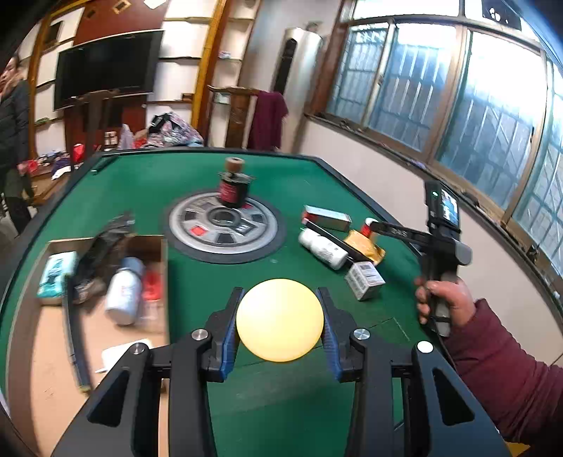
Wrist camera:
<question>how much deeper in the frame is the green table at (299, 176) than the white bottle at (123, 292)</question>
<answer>471 mm</answer>
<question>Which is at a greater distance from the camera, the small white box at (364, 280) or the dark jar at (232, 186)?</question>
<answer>the dark jar</answer>
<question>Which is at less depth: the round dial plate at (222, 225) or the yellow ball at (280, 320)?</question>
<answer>the yellow ball</answer>
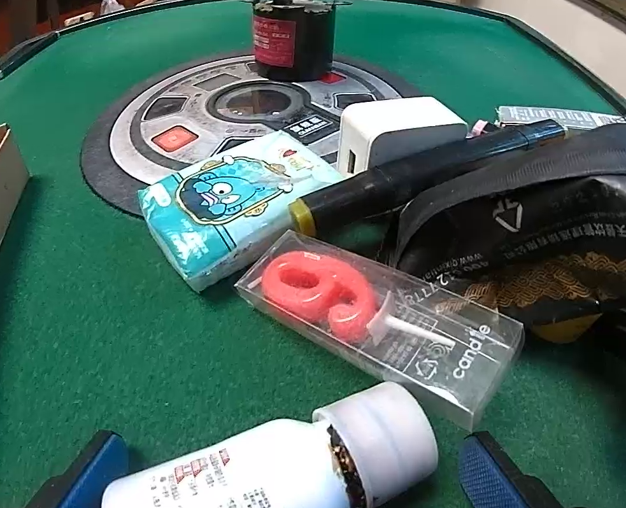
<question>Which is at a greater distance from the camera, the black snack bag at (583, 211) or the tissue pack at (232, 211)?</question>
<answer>the tissue pack</answer>
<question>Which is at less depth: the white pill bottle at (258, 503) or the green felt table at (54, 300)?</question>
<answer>the white pill bottle</answer>
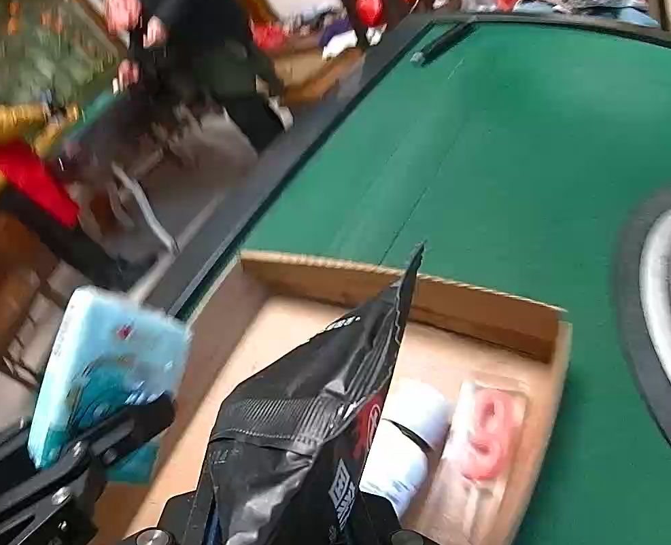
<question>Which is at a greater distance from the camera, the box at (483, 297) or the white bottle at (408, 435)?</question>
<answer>the box</answer>
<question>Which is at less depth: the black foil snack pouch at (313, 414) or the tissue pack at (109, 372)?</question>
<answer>the black foil snack pouch</answer>
